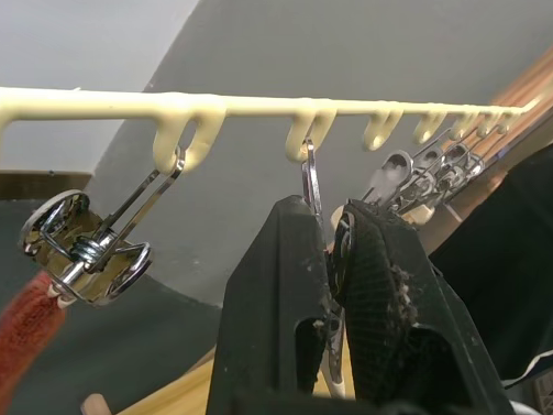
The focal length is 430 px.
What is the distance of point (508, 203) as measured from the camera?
86.5 centimetres

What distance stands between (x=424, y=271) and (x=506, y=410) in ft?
0.075

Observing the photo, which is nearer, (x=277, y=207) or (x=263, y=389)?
(x=263, y=389)

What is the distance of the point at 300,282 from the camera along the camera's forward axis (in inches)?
2.67

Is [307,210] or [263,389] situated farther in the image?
[307,210]

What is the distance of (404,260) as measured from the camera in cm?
7.3

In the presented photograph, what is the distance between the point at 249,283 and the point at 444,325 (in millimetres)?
31

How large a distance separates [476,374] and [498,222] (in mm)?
920

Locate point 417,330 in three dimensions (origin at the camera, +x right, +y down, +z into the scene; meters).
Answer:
(0.020, 0.018, 0.062)

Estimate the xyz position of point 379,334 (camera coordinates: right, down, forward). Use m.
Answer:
(0.016, 0.019, 0.067)

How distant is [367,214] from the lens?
3.44 inches

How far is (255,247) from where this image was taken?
0.255ft

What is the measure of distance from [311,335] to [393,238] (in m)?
0.024

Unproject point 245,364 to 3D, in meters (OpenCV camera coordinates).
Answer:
(-0.004, 0.022, 0.062)

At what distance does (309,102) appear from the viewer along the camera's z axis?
0.132 metres

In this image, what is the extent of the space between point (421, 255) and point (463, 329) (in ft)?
0.046

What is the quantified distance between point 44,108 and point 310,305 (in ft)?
0.184

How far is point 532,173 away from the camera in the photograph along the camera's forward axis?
83.8 cm

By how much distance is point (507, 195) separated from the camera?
86.6 cm

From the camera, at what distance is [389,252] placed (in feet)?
0.243
